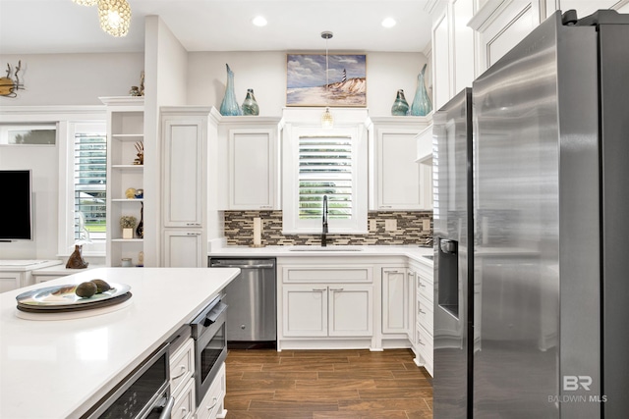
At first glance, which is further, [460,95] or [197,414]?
[197,414]

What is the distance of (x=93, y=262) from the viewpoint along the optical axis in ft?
13.3

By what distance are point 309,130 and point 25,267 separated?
3224 millimetres

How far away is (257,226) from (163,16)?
7.20ft

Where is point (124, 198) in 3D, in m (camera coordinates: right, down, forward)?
(-1.92, -0.11, 3.68)

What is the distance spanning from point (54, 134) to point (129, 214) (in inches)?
57.2

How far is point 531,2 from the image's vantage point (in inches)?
50.8

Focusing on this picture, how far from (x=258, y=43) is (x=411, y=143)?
6.39 ft

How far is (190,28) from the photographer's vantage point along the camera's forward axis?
361cm

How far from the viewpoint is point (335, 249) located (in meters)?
3.91

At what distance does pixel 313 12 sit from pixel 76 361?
328cm

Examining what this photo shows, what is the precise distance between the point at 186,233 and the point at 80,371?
267 centimetres

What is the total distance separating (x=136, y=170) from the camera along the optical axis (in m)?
3.73

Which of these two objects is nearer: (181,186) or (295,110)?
(181,186)

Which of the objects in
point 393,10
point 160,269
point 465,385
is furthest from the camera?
point 393,10

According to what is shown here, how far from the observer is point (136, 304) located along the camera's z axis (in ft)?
4.66

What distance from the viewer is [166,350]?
1199 mm

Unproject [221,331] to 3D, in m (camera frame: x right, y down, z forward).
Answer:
(-0.50, 0.66, 1.96)

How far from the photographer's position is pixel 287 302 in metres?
3.41

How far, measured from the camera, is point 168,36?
358 centimetres

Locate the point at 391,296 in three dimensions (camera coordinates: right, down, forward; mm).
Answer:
(721, 817, 3404)

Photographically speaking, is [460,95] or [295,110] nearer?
[460,95]

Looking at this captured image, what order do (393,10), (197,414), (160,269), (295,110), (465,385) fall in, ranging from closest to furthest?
1. (465,385)
2. (197,414)
3. (160,269)
4. (393,10)
5. (295,110)
